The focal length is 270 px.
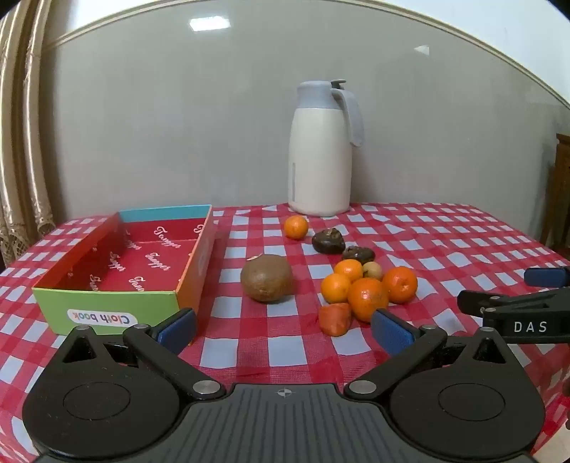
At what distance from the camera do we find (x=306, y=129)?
0.452 m

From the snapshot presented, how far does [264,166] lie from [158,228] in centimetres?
29.8

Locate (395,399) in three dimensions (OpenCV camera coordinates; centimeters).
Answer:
(2.7, 3.7, 5.3)

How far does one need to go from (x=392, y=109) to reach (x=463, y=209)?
0.324 metres

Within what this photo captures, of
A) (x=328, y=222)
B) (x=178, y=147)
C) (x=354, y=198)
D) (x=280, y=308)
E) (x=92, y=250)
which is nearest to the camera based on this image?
(x=280, y=308)

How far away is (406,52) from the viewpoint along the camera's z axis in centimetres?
49.6

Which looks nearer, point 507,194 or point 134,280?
point 134,280

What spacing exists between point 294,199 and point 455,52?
663 mm

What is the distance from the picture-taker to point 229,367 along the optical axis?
19.0 centimetres

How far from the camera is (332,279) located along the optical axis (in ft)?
0.844

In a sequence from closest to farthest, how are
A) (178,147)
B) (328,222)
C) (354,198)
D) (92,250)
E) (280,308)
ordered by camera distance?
(280,308) → (92,250) → (328,222) → (178,147) → (354,198)

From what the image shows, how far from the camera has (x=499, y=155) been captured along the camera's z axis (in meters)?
0.628

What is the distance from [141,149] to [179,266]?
15.30 inches

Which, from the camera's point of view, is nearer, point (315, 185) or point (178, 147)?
point (315, 185)

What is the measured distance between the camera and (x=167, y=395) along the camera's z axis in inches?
2.13

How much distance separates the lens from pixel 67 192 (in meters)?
0.548

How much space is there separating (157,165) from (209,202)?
0.161 meters

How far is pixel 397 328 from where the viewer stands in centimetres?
10.6

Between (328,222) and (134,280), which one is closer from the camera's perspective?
(134,280)

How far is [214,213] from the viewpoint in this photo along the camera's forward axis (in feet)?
1.732

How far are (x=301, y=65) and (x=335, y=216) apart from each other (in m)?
0.359

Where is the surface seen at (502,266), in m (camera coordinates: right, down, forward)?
(0.348, 0.032, 0.319)

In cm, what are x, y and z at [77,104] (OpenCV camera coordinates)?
(-54.2, -37.1, 45.9)
